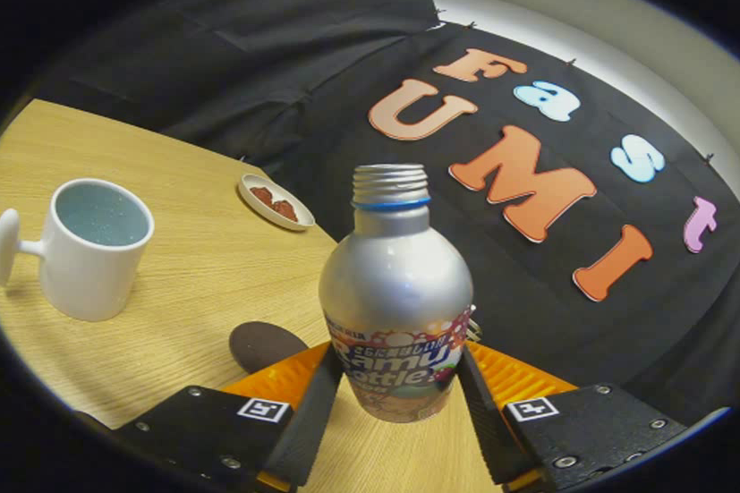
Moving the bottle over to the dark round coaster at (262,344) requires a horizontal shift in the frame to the left.
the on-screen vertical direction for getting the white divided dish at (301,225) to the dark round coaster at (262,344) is down
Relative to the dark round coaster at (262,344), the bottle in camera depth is closer.
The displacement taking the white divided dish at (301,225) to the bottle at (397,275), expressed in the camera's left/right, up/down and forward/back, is 19.0 cm right, 5.5 cm down and 49.1 cm back.
